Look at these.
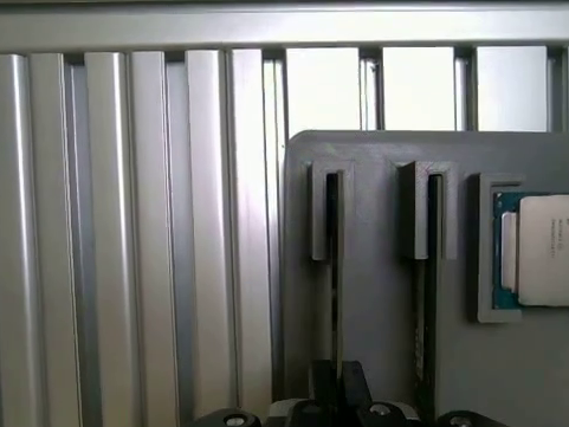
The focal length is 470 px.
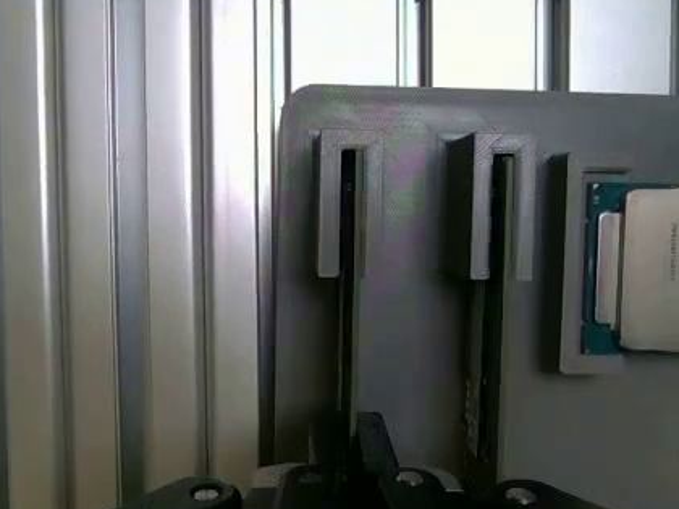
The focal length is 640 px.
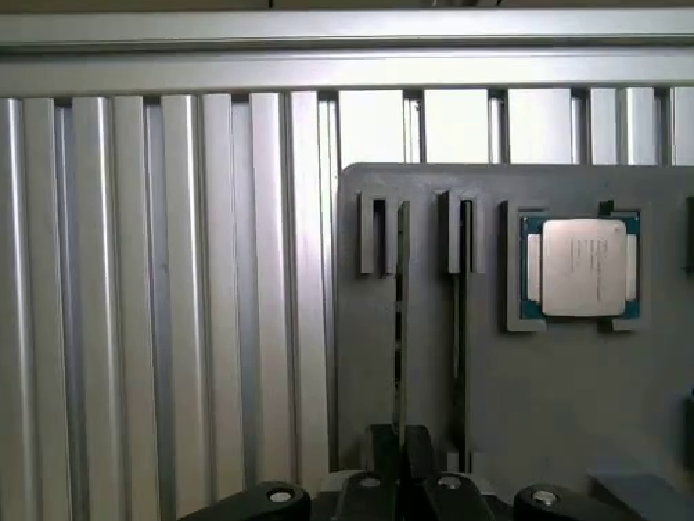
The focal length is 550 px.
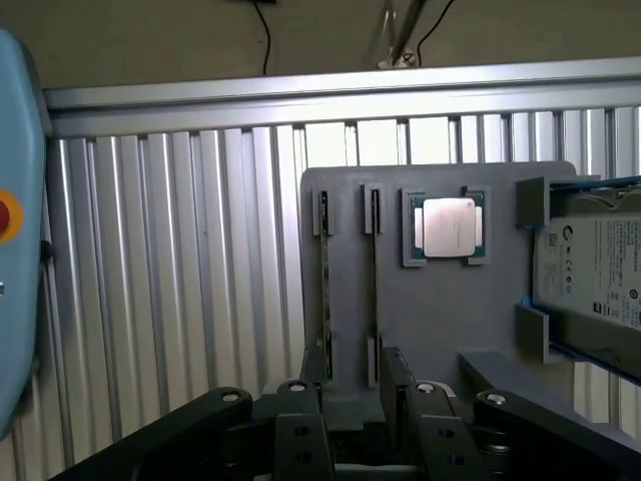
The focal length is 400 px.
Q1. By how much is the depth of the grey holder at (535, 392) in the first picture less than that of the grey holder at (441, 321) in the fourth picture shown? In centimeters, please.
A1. 11.9 cm

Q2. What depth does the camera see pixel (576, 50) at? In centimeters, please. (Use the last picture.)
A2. 115.7 cm

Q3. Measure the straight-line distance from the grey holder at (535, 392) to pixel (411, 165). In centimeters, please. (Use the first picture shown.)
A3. 10.8 cm

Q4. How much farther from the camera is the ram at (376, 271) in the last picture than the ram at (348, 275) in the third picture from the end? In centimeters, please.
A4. 13.9 cm

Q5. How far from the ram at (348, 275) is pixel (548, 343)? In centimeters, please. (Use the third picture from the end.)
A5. 6.3 cm

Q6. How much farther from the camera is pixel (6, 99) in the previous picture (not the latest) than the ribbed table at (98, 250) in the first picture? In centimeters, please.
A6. 5.9 cm

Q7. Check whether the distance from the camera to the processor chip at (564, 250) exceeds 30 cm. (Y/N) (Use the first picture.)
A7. N

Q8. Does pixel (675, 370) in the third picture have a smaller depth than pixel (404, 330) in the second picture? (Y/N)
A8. N

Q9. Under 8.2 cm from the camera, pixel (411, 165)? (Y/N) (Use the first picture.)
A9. N

